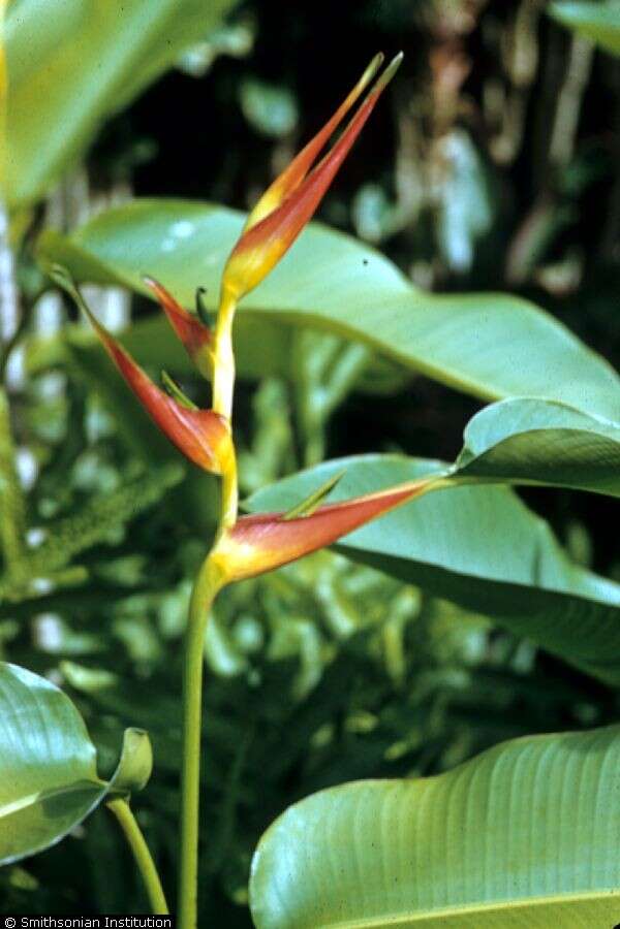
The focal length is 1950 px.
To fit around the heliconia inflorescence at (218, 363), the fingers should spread 7.1in.
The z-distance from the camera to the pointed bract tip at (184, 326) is 39.5in.
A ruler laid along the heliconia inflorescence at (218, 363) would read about 10.9in.
